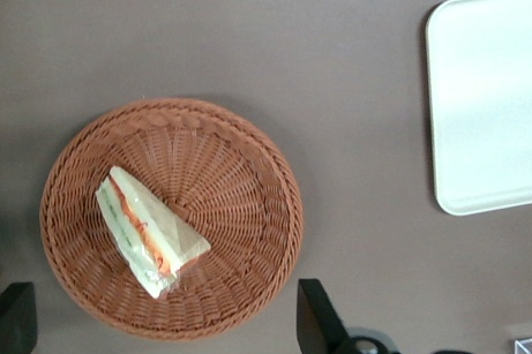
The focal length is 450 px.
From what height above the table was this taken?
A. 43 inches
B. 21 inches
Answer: B.
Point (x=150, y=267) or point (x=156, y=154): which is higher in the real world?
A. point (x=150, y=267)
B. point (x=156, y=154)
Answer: A.
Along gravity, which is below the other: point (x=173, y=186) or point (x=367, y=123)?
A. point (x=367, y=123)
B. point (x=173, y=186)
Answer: A.
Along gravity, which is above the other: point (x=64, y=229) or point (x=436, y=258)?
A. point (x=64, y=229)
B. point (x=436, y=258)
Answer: A.
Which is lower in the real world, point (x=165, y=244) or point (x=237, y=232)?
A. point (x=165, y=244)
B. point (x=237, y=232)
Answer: B.
